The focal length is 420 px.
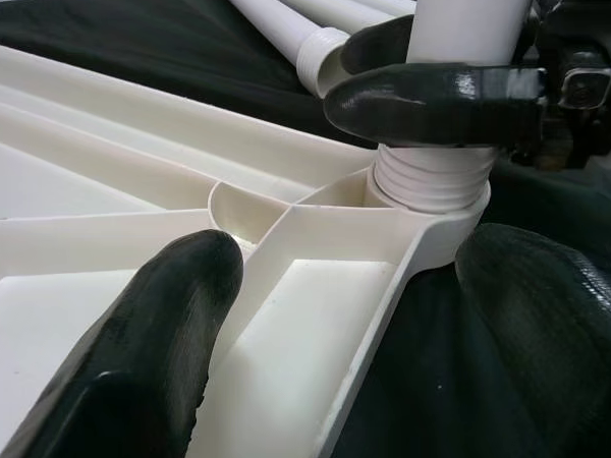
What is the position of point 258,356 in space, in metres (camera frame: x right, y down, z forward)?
(-0.015, 0.042, 0.138)

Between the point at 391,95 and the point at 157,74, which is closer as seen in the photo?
the point at 391,95

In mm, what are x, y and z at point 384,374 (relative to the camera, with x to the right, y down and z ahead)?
(28, 52, 147)

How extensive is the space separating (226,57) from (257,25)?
0.05m

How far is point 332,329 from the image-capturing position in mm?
145

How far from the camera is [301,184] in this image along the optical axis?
0.20 meters

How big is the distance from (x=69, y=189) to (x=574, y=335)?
21.5cm

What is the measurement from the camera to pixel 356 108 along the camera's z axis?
134 mm

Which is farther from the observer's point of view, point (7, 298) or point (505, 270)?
point (7, 298)

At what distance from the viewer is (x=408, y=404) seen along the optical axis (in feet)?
0.45

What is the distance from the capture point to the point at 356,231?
165 millimetres

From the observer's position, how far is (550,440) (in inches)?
2.69

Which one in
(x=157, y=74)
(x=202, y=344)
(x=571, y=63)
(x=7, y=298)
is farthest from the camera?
(x=157, y=74)

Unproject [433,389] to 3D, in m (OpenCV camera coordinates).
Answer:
(0.044, 0.055, 0.142)

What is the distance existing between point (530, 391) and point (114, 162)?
0.641ft

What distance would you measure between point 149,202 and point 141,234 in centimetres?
4.7

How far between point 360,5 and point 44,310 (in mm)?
322

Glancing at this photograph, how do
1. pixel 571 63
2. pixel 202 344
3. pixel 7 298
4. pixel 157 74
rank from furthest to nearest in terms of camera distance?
pixel 157 74 → pixel 7 298 → pixel 571 63 → pixel 202 344

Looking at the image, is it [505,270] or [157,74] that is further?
[157,74]

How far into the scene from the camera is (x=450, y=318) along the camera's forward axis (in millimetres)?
163

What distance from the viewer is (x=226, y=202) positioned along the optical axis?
0.18 metres

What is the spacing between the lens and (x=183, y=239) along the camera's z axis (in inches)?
3.56

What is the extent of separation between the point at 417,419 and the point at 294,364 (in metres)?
0.04
